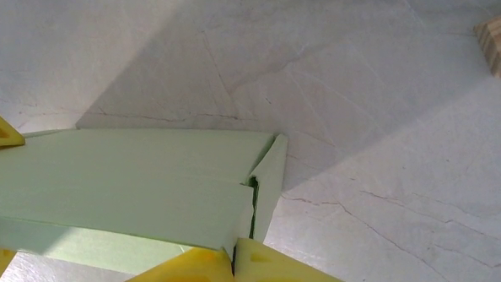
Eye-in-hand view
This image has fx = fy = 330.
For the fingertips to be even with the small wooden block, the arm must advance 9.7cm.
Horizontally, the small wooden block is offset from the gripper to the right.
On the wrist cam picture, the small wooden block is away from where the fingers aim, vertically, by 4.7cm up.
